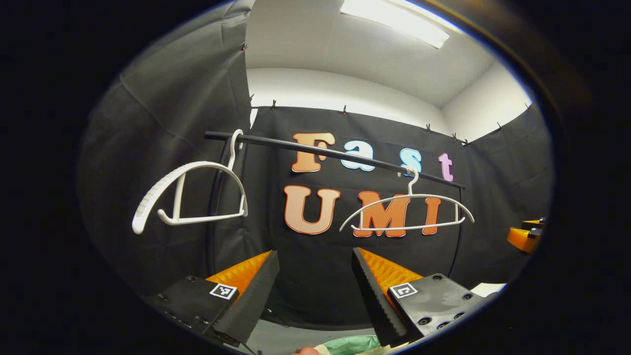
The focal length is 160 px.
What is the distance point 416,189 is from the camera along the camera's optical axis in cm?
92.9

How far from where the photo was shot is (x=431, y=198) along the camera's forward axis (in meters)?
0.914

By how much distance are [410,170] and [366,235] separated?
2.114 ft

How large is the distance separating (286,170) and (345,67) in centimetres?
188.1

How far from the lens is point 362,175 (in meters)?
0.967

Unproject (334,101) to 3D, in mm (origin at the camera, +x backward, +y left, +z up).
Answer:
(-1538, -213, 978)

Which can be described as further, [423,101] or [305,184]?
[423,101]

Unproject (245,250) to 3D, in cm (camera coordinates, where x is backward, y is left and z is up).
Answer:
(-81.2, 43.4, -49.9)

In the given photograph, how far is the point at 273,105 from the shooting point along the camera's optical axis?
118.0 cm

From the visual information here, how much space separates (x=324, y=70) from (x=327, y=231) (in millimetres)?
2258

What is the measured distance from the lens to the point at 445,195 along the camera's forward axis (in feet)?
2.941

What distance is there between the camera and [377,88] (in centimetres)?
174.3

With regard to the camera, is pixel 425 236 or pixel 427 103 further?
pixel 427 103

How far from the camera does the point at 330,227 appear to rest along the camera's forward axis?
911 mm

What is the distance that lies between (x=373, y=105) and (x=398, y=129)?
78.4 centimetres

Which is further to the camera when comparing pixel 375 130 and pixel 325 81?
pixel 325 81

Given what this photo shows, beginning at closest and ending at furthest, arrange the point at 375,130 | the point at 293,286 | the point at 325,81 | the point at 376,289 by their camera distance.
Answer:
the point at 376,289
the point at 293,286
the point at 375,130
the point at 325,81

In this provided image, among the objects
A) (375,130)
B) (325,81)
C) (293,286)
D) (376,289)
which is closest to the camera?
(376,289)

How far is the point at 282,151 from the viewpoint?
1.029m

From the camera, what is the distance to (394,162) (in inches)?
38.20

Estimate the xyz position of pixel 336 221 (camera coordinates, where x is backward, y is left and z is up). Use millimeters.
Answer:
(-916, -126, -289)

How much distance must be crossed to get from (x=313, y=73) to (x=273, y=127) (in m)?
1.320

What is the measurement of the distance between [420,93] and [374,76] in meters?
0.867
